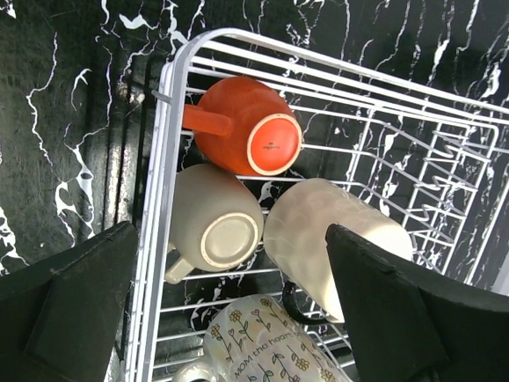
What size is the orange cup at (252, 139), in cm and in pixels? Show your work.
Actual span ≈ 7.1 cm
Edge pixels: (213, 85), (277, 173)
Span in pixels = √((277 − 213)² + (173 − 85)²) = 109 px
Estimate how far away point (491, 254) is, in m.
0.597
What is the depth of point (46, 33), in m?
0.200
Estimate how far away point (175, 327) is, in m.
0.316
